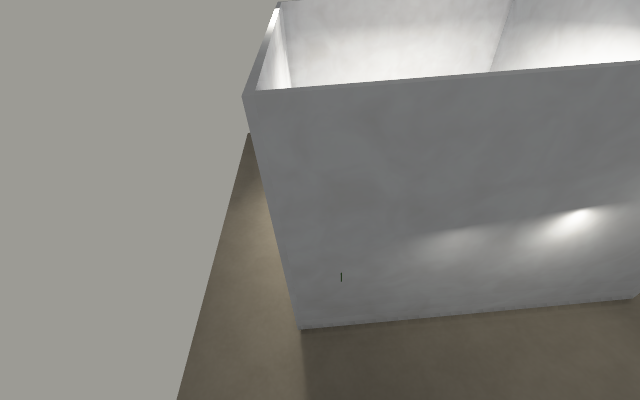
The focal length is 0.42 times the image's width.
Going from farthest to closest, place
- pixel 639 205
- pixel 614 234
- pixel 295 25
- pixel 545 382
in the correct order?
pixel 295 25
pixel 545 382
pixel 614 234
pixel 639 205

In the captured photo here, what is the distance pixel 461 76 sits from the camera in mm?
1384

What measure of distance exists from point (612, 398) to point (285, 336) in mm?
2986

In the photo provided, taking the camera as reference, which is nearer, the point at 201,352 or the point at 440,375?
the point at 440,375

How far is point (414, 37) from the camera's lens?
461.3 centimetres

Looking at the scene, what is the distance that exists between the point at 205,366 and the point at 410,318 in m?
2.185

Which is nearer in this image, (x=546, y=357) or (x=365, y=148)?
(x=365, y=148)

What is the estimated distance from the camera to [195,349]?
9.610ft

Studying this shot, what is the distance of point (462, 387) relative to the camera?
2.550 meters

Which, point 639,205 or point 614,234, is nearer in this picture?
point 639,205

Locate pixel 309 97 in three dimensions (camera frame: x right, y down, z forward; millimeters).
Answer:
(-52, -505, 1372)

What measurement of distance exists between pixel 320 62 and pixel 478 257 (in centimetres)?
395.4

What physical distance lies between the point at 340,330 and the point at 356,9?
455.4 cm

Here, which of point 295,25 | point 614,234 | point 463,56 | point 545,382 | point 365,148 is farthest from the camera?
point 463,56

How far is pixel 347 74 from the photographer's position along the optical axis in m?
4.926

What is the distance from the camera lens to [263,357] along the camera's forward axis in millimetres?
2834

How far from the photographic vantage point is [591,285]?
2.825 metres

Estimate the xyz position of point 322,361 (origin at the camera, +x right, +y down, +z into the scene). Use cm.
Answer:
(2.5, 161.1, 277.6)

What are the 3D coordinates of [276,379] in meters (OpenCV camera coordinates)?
(-0.419, 1.728, 2.680)

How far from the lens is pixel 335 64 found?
480.3 cm

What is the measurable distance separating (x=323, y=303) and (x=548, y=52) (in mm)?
4461

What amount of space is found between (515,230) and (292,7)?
4.245m

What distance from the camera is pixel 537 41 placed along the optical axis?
156.23 inches
